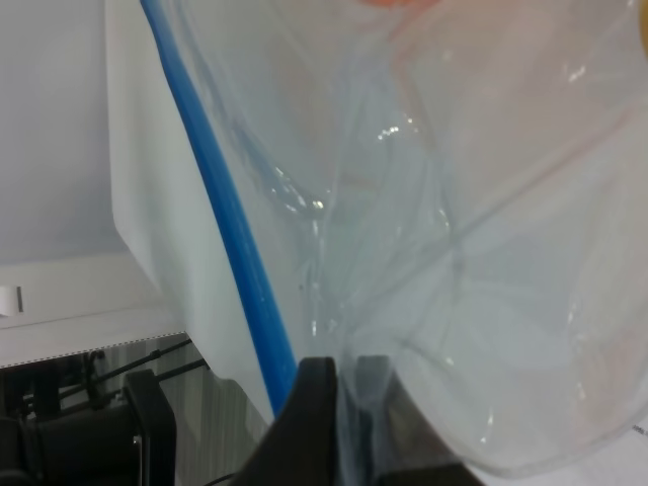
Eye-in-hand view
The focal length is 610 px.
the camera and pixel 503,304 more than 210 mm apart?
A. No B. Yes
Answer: B
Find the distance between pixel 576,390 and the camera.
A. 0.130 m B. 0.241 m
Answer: B
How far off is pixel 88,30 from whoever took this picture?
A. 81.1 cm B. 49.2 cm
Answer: A
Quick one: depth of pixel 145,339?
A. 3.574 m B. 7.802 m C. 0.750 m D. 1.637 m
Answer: D
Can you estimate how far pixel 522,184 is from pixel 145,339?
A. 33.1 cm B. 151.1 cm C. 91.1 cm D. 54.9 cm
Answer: B
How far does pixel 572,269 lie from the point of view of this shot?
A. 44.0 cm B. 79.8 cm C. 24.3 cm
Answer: C
